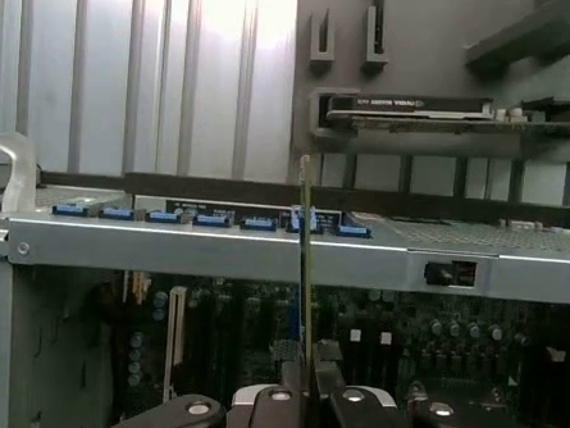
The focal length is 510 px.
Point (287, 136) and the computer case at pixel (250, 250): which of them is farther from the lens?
Point (287, 136)
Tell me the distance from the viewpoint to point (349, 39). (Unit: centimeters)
34.0 cm
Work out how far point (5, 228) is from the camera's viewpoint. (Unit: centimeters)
19.8 cm
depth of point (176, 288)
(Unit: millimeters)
346 mm
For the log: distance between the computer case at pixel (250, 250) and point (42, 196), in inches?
6.2 in
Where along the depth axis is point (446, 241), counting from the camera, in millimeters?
227 mm
